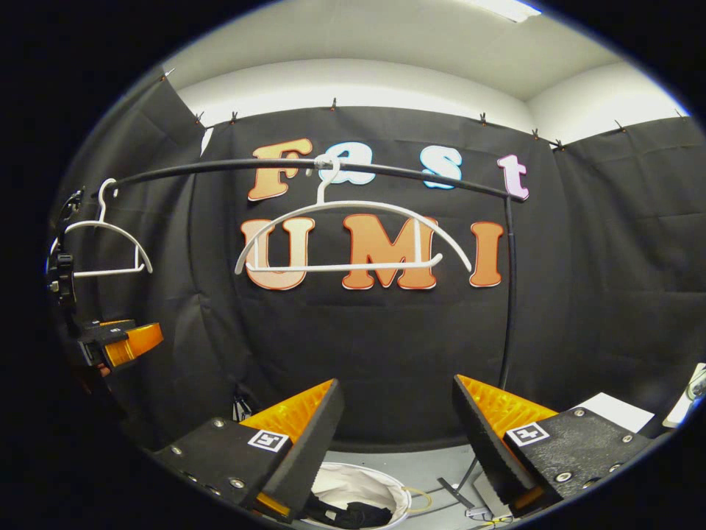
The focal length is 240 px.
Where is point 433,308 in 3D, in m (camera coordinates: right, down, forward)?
(0.334, 0.209, 0.927)

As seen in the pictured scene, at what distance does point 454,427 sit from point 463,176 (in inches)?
59.08

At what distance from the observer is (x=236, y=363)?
0.994 m

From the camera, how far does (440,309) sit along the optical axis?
92.4cm

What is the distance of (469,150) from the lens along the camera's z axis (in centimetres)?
89.4

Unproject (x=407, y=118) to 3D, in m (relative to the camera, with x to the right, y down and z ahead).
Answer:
(0.233, -0.816, 0.924)

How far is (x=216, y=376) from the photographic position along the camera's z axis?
2.998 ft

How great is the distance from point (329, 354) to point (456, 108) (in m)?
1.996

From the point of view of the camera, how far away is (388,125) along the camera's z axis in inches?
36.57

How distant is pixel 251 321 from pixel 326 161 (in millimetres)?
901

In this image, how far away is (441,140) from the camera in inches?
35.78

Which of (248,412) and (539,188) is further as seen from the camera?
(248,412)

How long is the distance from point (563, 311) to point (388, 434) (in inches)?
48.83

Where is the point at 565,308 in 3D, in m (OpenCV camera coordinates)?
(1.127, 0.263, 0.857)

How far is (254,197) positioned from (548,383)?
1937 millimetres

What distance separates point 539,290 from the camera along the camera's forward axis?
2.883 ft

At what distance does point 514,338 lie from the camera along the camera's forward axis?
88.9 cm

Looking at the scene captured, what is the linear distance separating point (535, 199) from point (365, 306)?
103.5 centimetres

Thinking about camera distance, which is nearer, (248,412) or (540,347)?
(540,347)

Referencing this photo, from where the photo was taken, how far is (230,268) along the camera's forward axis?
992mm
